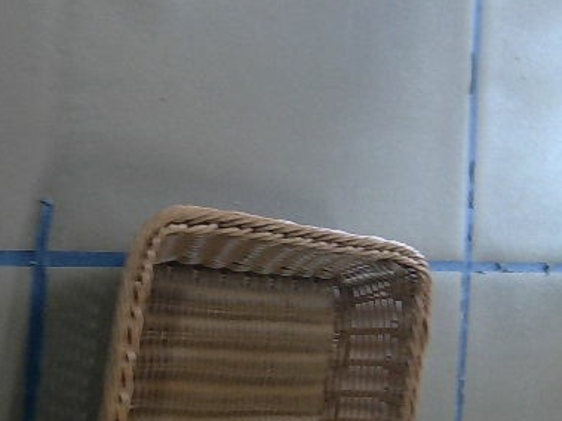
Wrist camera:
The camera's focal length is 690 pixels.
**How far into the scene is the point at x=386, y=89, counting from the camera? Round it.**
59 cm

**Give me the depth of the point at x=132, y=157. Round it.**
45 cm

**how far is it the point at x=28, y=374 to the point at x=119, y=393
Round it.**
6 cm

